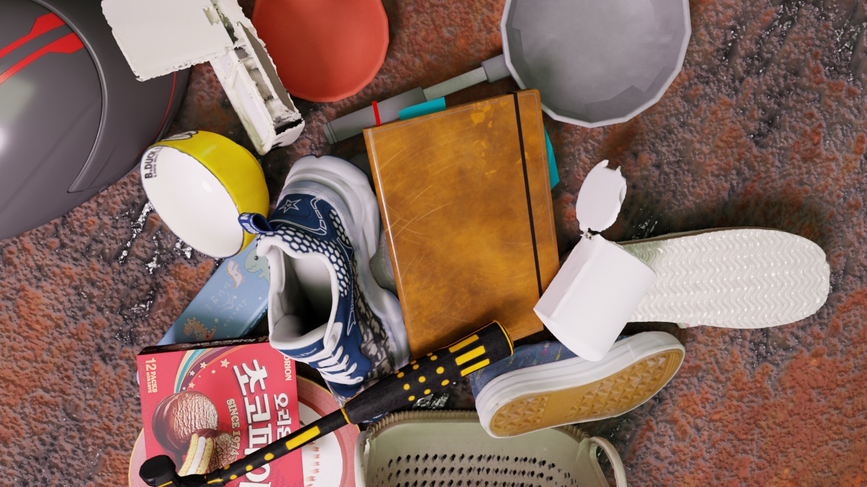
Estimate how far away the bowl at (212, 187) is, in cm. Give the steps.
Edge pixels: (145, 194), (268, 194)
Physical span across the view ~ 11.1 cm
Apparent span = 268 - 145 = 123 px
Focal length ~ 620 px
Depth = focal length * physical span / apparent span = 620 * 11.1 / 123 = 56.0 cm
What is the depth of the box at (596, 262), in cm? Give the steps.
Edge pixels: (619, 168), (554, 336)
Physical span across the view ~ 16.5 cm
Apparent span = sqrt((619 - 554)**2 + (336 - 168)**2) = 180 px
Depth = focal length * physical span / apparent span = 620 * 16.5 / 180 = 56.8 cm
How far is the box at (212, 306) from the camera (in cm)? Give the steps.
Edge pixels: (253, 242), (169, 344)
Physical span across the view ~ 12.8 cm
Apparent span = sqrt((253 - 169)**2 + (344 - 242)**2) = 132 px
Depth = focal length * physical span / apparent span = 620 * 12.8 / 132 = 60.1 cm
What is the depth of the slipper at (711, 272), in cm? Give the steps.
Edge pixels: (626, 250), (824, 252)
Physical span across the view ~ 20.2 cm
Apparent span = sqrt((824 - 626)**2 + (252 - 250)**2) = 198 px
Depth = focal length * physical span / apparent span = 620 * 20.2 / 198 = 63.3 cm
